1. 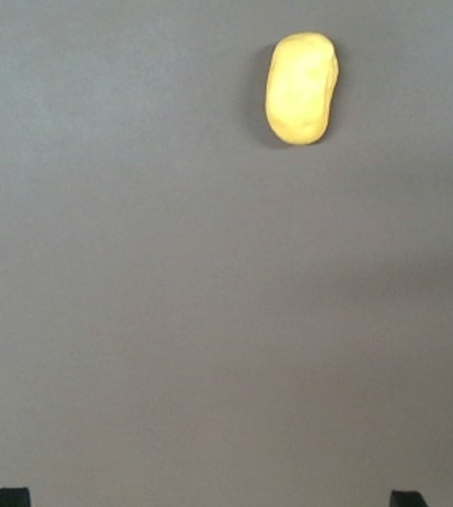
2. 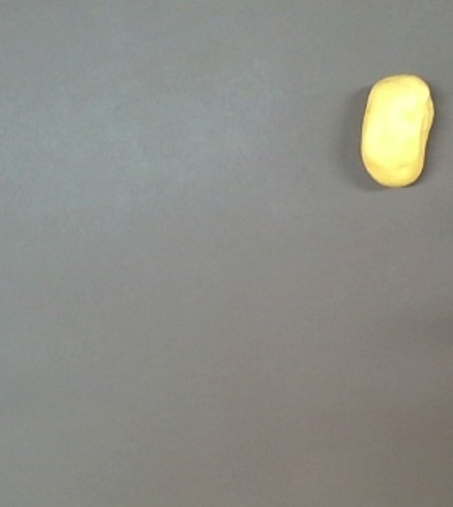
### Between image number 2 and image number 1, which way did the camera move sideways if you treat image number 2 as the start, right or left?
right

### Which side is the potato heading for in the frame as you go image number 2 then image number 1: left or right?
left

